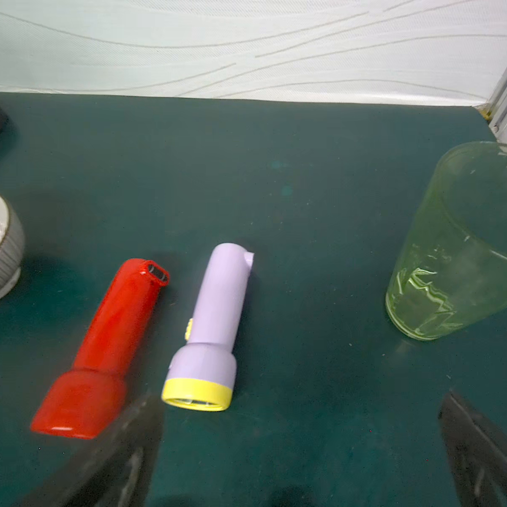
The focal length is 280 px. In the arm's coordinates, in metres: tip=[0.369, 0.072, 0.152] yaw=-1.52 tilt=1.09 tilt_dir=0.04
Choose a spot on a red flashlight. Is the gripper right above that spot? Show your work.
Red flashlight: pixel (82, 404)
Going straight down, the gripper lands at: (290, 442)
Error right in the picture: about -0.135 m
Error up in the picture: about 0.015 m
Picture right, in the arm's axes = (cos(yaw), sin(yaw)) = (cos(-1.52), sin(-1.52)) = (0.051, -0.999)
Picture up, in the arm's axes = (-sin(yaw), cos(yaw)) = (0.999, 0.051)
Move = error right * picture right + error up * picture up = -0.135 * (0.051, -0.999) + 0.015 * (0.999, 0.051) = (0.008, 0.136) m
Target = tip + move = (0.369, 0.072) + (0.008, 0.136) = (0.377, 0.208) m
Length of the move = sqrt(0.008^2 + 0.136^2) = 0.136 m
Lined up (within 0.02 m)? 0.136 >= 0.02, so no
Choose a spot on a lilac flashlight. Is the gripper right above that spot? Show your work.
Lilac flashlight: pixel (200, 379)
Going straight down, the gripper lands at: (290, 442)
Error right in the picture: about -0.062 m
Error up in the picture: about 0.029 m
Picture right, in the arm's axes = (cos(yaw), sin(yaw)) = (cos(-1.52), sin(-1.52)) = (0.051, -0.999)
Picture up, in the arm's axes = (-sin(yaw), cos(yaw)) = (0.999, 0.051)
Move = error right * picture right + error up * picture up = -0.062 * (0.051, -0.999) + 0.029 * (0.999, 0.051) = (0.026, 0.063) m
Target = tip + move = (0.369, 0.072) + (0.026, 0.063) = (0.395, 0.135) m
Length of the move = sqrt(0.026^2 + 0.063^2) = 0.068 m
Lined up (within 0.02 m)? 0.068 >= 0.02, so no
